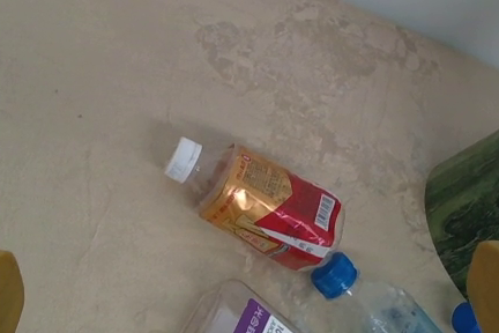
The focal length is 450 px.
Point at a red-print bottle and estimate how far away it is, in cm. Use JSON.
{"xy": [255, 199], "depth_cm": 30.3}
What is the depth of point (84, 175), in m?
0.309
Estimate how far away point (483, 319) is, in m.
0.088
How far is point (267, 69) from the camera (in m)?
0.457
